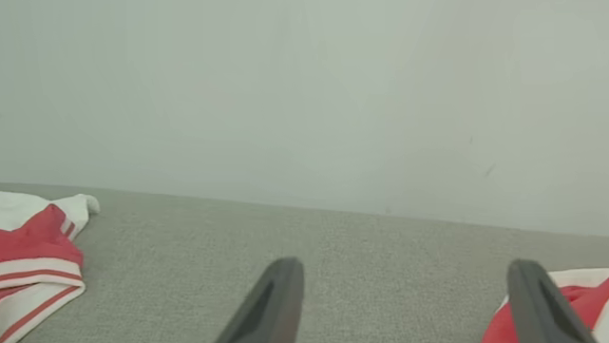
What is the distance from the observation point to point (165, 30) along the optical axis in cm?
61.3

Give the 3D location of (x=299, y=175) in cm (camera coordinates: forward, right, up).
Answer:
(65.7, -0.4, -0.6)

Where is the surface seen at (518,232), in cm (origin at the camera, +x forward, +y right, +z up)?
(45.3, 20.0, -5.5)

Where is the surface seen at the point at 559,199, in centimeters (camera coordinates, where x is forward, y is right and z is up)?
(65.4, 34.6, -3.5)

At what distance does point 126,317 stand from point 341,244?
165 millimetres

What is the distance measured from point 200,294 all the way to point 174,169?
0.359m

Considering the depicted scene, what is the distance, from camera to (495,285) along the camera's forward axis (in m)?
0.351

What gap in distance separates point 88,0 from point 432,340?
0.518 m

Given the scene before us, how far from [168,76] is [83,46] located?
3.57 inches

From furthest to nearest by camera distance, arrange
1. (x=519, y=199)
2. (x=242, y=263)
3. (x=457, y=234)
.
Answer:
(x=519, y=199), (x=457, y=234), (x=242, y=263)

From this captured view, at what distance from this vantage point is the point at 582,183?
2.118 feet

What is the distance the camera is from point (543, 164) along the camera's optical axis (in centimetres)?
64.0

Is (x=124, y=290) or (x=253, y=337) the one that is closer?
(x=253, y=337)

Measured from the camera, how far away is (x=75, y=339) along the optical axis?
280 millimetres

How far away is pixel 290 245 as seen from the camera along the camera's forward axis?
0.388 metres

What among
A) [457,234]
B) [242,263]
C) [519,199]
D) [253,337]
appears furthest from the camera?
[519,199]

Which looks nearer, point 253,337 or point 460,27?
point 253,337

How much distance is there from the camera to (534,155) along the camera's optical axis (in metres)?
0.637

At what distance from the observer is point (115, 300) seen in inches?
12.32

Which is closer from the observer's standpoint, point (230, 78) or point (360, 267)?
point (360, 267)

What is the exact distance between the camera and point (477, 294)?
33.6 centimetres

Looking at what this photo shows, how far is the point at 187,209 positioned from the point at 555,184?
47.5cm

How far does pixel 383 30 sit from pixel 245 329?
1.824ft
